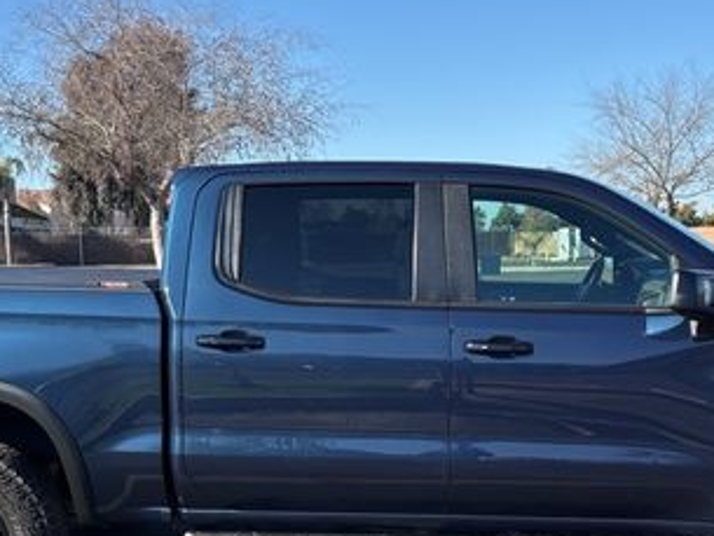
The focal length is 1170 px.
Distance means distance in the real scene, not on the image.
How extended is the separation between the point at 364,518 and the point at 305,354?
0.73 meters

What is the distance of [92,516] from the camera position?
4.79m

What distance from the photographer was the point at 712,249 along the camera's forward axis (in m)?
4.84

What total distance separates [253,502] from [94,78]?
20820 millimetres

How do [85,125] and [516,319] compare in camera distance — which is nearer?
[516,319]

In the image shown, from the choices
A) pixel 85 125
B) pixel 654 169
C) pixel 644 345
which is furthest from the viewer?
pixel 654 169

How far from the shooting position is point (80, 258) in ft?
178

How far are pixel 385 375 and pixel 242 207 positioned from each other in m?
0.94

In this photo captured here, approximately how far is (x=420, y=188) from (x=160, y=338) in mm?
1213

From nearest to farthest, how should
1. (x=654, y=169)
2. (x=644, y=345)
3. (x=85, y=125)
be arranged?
(x=644, y=345)
(x=85, y=125)
(x=654, y=169)

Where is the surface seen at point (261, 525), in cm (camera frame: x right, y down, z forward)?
(-40, 106, 478)

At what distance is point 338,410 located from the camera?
459 cm

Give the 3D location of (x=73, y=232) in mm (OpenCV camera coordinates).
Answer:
(-13092, -1566, 55154)

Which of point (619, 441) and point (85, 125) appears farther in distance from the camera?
point (85, 125)

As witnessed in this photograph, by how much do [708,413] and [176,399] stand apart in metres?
2.10

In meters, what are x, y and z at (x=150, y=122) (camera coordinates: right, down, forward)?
(-4.17, -2.92, 24.38)

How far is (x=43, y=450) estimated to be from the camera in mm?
5012

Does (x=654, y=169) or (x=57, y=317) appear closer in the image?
(x=57, y=317)

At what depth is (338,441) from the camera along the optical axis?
4602 millimetres

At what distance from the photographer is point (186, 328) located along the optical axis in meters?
4.68

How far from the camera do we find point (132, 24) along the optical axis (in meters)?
24.7

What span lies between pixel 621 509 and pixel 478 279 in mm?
1086

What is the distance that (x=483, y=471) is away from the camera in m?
4.56
